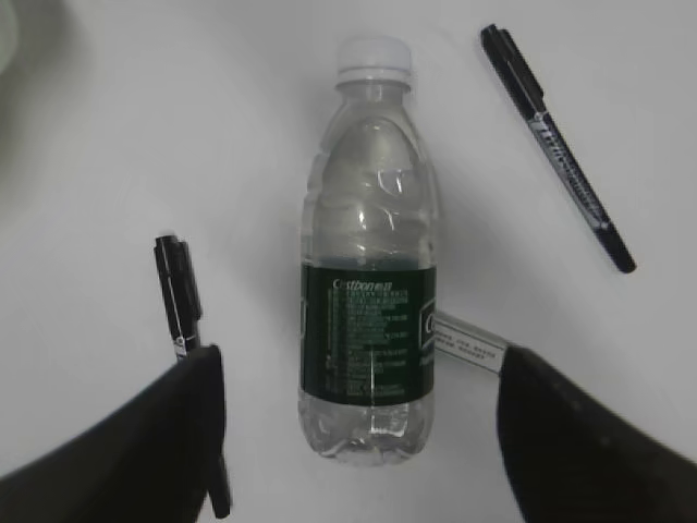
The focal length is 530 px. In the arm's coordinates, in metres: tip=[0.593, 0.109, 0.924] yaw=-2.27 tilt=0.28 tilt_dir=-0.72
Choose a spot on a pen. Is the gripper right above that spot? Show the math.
Pen: pixel (521, 84)
Going straight down, the gripper lands at: (354, 303)
Gap right in the picture ≈ 0.079 m
Gap up in the picture ≈ 0.095 m
Picture right, in the arm's axes = (cos(yaw), sin(yaw)) = (cos(-2.27), sin(-2.27)) = (-0.644, -0.765)
Picture up, in the arm's axes = (-sin(yaw), cos(yaw)) = (0.765, -0.644)
Move = gap right · picture right + gap up · picture up = 0.079 · (-0.644, -0.765) + 0.095 · (0.765, -0.644) = (0.022, -0.122) m
New position = tip + move = (0.593, 0.109) + (0.022, -0.122) = (0.615, -0.013) m
Distance to move = √(0.022² + (-0.122)²) = 0.124 m
Lined up (within 0.02 m)? 0.124 ≥ 0.02, so no
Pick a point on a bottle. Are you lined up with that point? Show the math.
Bottle: pixel (368, 213)
Going straight down, the gripper lands at: (354, 303)
Gap right in the picture ≈ 0.006 m
Gap up in the picture ≈ 0.035 m
Picture right, in the arm's axes = (cos(yaw), sin(yaw)) = (cos(-2.27), sin(-2.27)) = (-0.644, -0.765)
Picture up, in the arm's axes = (-sin(yaw), cos(yaw)) = (0.765, -0.644)
Move = gap right · picture right + gap up · picture up = 0.006 · (-0.644, -0.765) + 0.035 · (0.765, -0.644) = (0.023, -0.027) m
New position = tip + move = (0.593, 0.109) + (0.023, -0.027) = (0.616, 0.082) m
Distance to move = √(0.023² + (-0.027)²) = 0.035 m
Lined up (within 0.02 m)? 0.035 ≥ 0.02, so no
